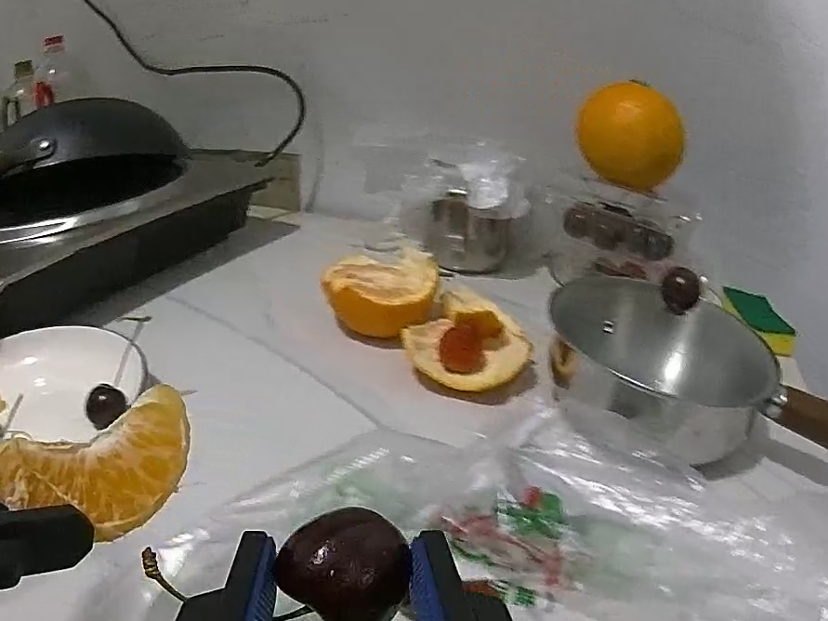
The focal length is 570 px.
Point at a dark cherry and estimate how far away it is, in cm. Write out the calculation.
Location: (344, 571)
Opposite edges: (300, 527), (399, 609)
Apparent size = √((399 − 300)² + (609 − 527)²) = 129 px
True size ≈ 2.7 cm
Depth = focal length × true size ÷ apparent size = 570 × 2.7 ÷ 129 = 11.9 cm
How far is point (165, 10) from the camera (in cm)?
65.4
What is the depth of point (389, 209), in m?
0.673
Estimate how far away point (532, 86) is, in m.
0.514
